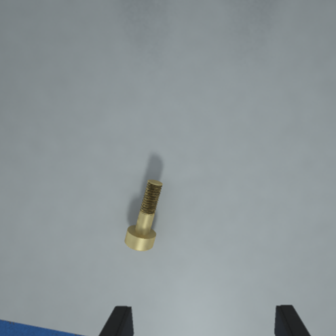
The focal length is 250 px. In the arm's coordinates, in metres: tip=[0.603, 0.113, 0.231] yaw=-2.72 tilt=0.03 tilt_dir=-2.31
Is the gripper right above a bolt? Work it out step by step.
Bolt: pixel (142, 231)
Spot straight below the gripper: (198, 219)
Gap right in the image ≈ -0.058 m
Gap up in the image ≈ -0.002 m
Image right, in the arm's axes = (cos(yaw), sin(yaw)) = (cos(-2.72), sin(-2.72)) = (-0.912, -0.409)
Image up, in the arm's axes = (-sin(yaw), cos(yaw)) = (0.409, -0.912)
Move = gap right * image right + gap up * image up = -0.058 * (-0.912, -0.409) + (-0.002) * (0.409, -0.912) = (0.052, 0.026) m
New position = tip + move = (0.603, 0.113) + (0.052, 0.026) = (0.655, 0.139) m
Length of the move = sqrt(0.052^2 + 0.026^2) = 0.058 m
Lined up (within 0.02 m)? 0.058 >= 0.02, so no
